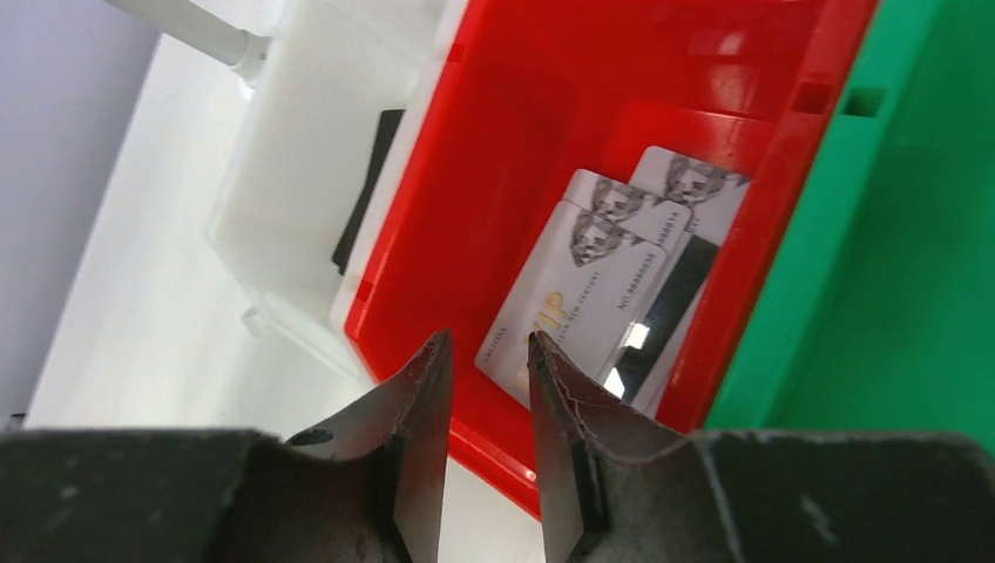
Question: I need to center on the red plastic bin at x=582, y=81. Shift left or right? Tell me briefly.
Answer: right

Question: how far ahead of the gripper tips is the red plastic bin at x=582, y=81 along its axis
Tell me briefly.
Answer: Around 4.4 inches forward.

